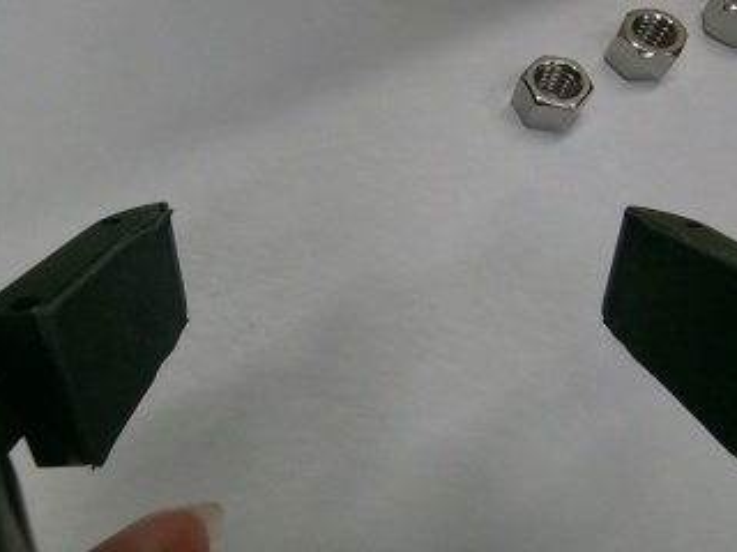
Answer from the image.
- distance camera to the nuts at (x=551, y=93): 6.4 inches
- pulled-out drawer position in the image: no pulled-out drawer in view
